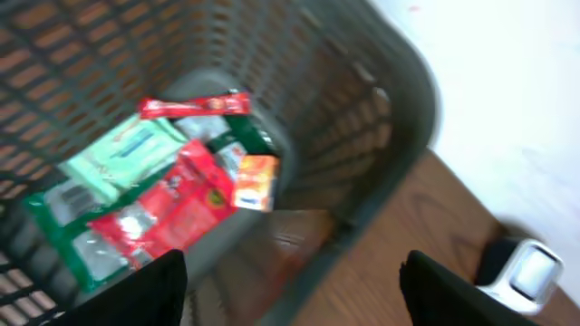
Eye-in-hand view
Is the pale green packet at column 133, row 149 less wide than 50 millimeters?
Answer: No
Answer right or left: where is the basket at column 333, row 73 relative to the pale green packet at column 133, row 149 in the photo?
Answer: Right
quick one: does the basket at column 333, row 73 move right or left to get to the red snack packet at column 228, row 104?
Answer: Left
